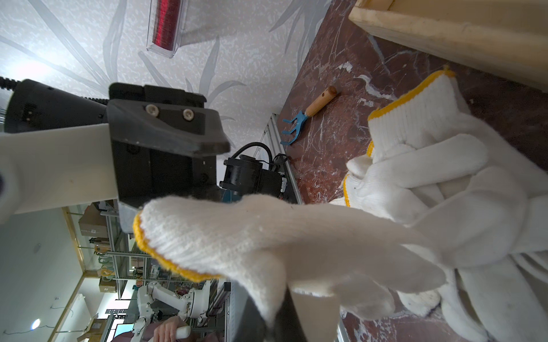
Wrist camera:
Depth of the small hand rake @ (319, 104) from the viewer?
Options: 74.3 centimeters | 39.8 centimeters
39.8 centimeters
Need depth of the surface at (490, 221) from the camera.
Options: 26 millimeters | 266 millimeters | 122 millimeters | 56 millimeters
122 millimeters
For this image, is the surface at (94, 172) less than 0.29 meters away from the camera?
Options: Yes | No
Yes
